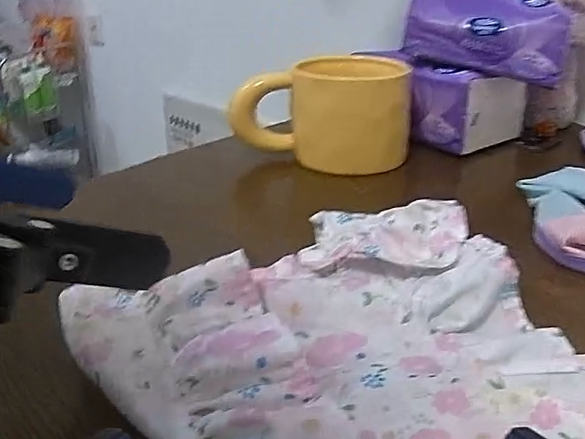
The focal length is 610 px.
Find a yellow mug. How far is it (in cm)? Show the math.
Pixel: (348, 103)
Opposite edges: (228, 115), (409, 115)
Size in pixels = 409 − 228 = 181 px
Physical size ≈ 14.1 cm
Distance from the camera = focal length × physical size ÷ size in pixels = 610 × 14.1 ÷ 181 = 47.5 cm
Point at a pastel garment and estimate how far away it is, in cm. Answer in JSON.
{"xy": [339, 396], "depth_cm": 24.3}
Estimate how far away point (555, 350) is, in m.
0.26
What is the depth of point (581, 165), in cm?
49.9
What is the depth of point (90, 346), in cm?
25.9
